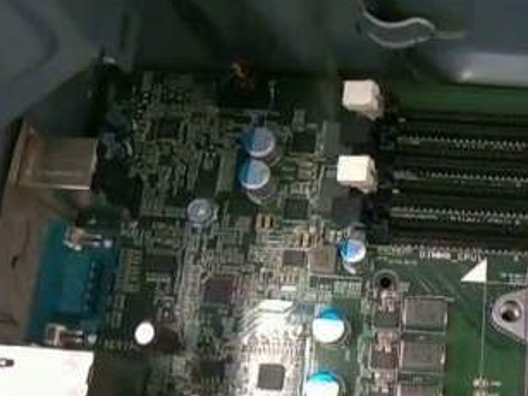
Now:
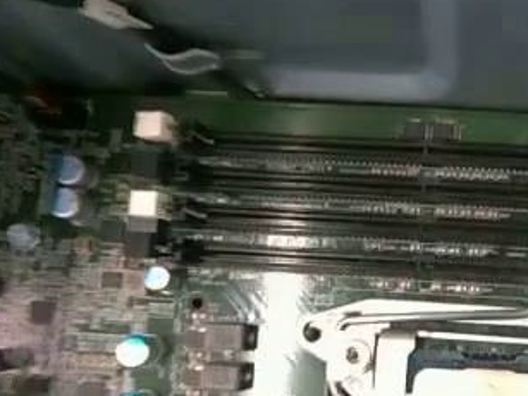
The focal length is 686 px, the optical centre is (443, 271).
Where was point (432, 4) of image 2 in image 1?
out of view
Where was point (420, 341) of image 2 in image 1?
out of view
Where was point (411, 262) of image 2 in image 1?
out of view
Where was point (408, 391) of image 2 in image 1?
out of view
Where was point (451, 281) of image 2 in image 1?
out of view
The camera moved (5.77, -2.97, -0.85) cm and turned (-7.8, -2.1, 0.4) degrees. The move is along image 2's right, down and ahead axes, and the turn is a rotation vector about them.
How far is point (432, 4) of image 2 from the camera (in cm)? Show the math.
Same point in image 1: out of view, so can't triangulate
Depth by eye ≈ 13.5 cm
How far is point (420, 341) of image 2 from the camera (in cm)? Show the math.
Same point in image 1: out of view, so can't triangulate
Depth by eye ≈ 17.8 cm
